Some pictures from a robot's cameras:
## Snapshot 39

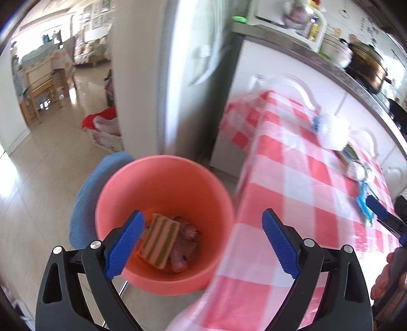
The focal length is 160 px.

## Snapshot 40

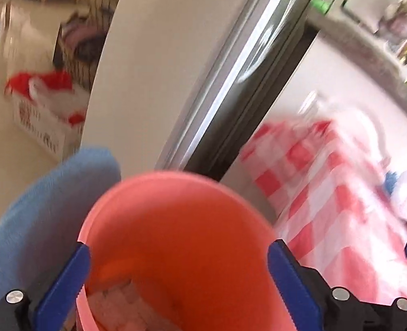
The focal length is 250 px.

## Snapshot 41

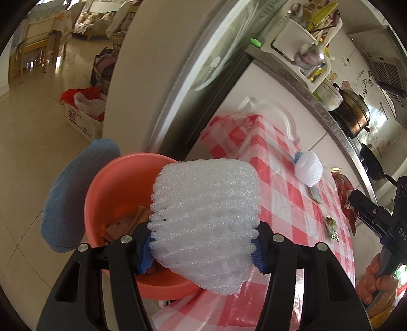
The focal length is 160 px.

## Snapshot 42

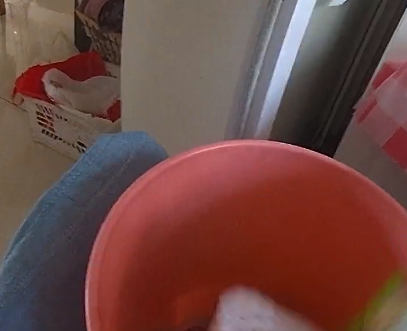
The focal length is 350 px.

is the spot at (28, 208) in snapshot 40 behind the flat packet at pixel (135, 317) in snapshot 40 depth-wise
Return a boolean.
false

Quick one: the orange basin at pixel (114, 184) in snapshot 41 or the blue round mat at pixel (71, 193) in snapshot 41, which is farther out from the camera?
orange basin

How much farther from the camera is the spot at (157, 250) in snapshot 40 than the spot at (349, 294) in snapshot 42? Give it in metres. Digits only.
0.07

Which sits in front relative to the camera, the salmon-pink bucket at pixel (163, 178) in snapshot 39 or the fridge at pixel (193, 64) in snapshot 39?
salmon-pink bucket

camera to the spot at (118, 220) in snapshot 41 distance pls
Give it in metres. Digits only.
0.34

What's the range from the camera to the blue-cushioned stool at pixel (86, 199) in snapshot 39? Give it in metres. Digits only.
0.22

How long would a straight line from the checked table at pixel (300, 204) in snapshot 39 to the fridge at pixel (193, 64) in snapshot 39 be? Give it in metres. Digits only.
0.42

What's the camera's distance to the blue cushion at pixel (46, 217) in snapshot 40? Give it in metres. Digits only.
0.19

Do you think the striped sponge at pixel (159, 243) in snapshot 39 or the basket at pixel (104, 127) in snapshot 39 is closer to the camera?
striped sponge

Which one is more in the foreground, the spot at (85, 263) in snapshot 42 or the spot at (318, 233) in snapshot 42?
spot at (85, 263) in snapshot 42

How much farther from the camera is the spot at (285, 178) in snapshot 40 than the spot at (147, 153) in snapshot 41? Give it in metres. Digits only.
0.33

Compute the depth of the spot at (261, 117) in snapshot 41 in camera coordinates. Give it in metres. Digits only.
0.51

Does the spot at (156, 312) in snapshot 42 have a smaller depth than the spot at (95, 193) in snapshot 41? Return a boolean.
false

